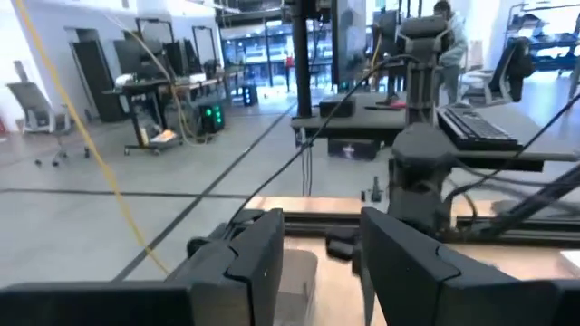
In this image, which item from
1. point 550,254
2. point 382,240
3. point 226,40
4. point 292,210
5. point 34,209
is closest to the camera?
point 382,240

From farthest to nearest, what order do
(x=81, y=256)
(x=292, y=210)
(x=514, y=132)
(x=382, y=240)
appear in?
(x=81, y=256) > (x=514, y=132) > (x=292, y=210) > (x=382, y=240)

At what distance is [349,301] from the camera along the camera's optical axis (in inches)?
17.75

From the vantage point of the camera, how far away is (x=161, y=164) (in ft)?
11.800

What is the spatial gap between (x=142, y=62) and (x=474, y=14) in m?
4.833

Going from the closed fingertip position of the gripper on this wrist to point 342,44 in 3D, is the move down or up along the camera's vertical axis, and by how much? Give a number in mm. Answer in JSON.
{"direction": "up", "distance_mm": 363}

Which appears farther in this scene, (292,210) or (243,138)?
(243,138)

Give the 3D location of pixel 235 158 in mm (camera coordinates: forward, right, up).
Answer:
(3597, -700, 97)

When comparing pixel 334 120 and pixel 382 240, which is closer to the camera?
pixel 382 240

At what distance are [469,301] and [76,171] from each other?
4517 millimetres

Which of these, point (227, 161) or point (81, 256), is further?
point (227, 161)

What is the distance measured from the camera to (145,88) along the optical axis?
12.433 ft

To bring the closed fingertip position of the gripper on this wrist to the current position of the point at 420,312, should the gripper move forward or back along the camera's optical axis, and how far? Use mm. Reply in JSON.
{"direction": "back", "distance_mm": 44}

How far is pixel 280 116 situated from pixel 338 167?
227.4cm

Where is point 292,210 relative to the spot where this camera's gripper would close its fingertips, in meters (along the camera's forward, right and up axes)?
(0.595, -0.010, -0.088)

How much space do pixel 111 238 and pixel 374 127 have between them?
7.260 feet

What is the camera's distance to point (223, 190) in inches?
110.43

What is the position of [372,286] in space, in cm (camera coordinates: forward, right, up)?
(30.1, 8.2, -12.4)

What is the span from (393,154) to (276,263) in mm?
294

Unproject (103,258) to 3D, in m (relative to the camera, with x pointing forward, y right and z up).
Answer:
(1.998, -1.297, -0.637)

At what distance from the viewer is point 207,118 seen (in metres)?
4.522

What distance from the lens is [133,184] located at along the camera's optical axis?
3.107m

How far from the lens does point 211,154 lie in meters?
3.772

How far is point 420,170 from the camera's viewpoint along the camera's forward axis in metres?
0.340

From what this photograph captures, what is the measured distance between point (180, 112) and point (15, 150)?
2.901 meters

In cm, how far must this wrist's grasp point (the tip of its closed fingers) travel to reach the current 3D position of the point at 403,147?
26.4

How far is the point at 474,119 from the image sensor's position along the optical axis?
0.970 meters
